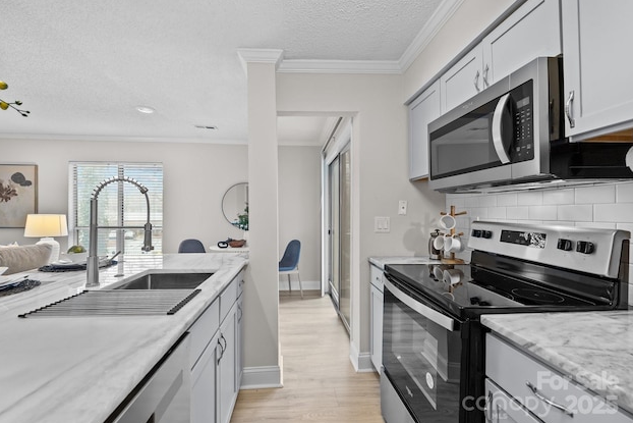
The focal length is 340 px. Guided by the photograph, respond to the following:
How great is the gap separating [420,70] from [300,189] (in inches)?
128

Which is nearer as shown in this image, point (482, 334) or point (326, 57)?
point (482, 334)

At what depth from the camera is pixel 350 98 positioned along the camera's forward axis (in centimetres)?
259

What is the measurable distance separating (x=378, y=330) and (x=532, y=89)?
5.70 feet

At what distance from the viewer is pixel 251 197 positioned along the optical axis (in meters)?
2.39

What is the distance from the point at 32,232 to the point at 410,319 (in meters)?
5.23

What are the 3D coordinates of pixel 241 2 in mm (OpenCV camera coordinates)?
(-403, -1126, 1839)

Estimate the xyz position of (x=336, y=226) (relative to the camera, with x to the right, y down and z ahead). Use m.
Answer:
(0.25, 0.20, 4.33)

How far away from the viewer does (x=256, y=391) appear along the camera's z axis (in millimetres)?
2305

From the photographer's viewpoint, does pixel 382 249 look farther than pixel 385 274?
Yes

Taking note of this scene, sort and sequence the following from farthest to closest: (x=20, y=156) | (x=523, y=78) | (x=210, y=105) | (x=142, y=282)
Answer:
(x=20, y=156) → (x=210, y=105) → (x=142, y=282) → (x=523, y=78)

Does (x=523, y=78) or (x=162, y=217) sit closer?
(x=523, y=78)

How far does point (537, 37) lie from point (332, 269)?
150 inches

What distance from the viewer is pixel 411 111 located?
100 inches

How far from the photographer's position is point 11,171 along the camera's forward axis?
4.91m

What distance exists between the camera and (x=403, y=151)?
2.59 metres

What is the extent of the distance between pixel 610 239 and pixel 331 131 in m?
3.36

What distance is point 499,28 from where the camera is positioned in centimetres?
150

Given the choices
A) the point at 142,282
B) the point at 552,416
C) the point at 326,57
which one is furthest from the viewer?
the point at 326,57

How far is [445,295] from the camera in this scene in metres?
1.30

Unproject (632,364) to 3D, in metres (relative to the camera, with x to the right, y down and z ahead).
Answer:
(0.68, 0.33, 0.72)

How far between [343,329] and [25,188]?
4.99 meters

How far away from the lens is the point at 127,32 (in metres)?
2.13
